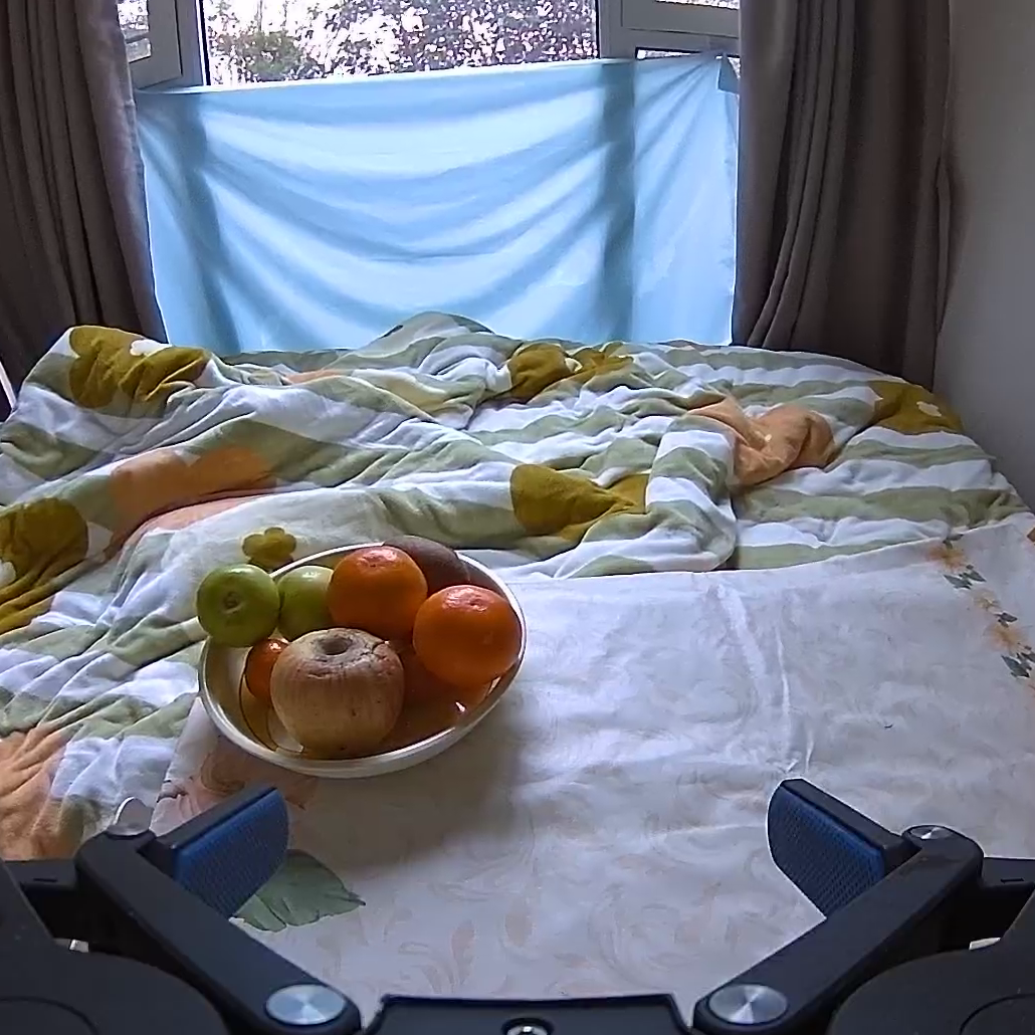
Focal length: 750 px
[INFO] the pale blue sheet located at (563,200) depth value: 1.400 m
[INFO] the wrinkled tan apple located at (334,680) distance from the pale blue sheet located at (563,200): 1.394 m
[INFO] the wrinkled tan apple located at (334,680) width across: 0.068 m
